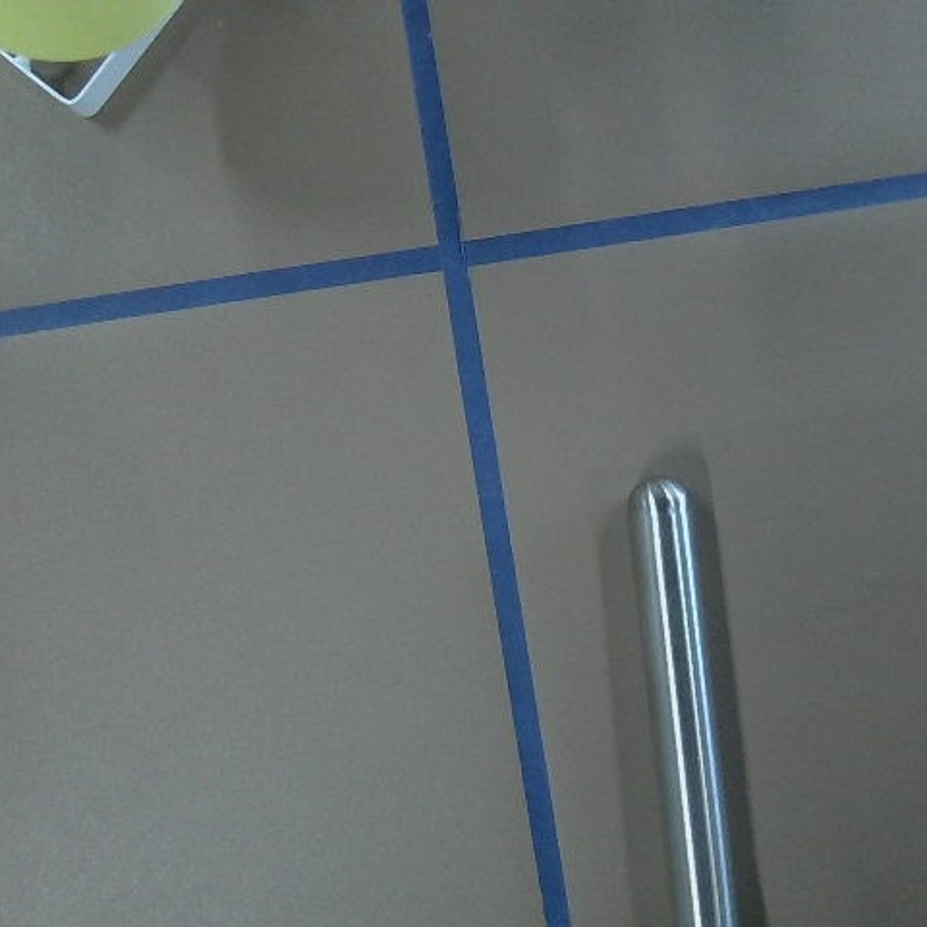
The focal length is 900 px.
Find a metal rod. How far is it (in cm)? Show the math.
Location: (659, 506)
Opposite edges: (652, 707), (712, 700)
Apparent size = sqrt((712 - 652)^2 + (707 - 700)^2) = 60 px
True size: about 2.3 cm
Depth = focal length * true size / apparent size = 900 * 2.3 / 60 = 34.5 cm
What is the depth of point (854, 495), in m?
0.352
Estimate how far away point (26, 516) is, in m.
0.344
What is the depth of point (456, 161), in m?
0.344
